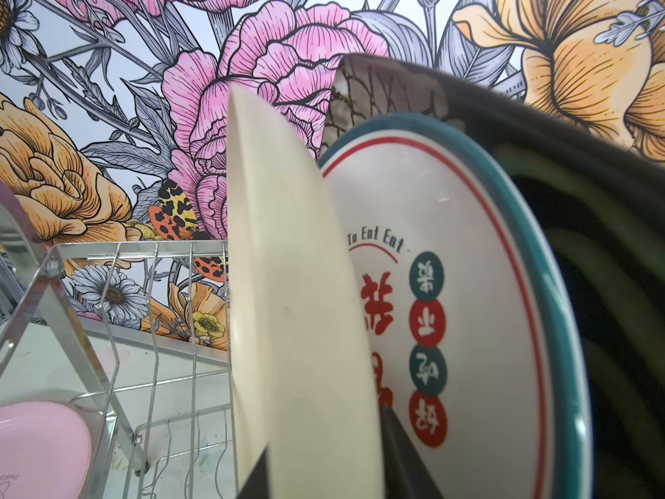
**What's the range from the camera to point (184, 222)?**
39.4 cm

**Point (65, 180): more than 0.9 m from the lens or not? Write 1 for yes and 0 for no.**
0

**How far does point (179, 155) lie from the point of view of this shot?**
34.4 cm

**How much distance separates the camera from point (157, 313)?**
50.4 cm

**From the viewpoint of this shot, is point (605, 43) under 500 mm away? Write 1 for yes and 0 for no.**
1

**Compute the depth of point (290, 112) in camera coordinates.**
30.5 cm

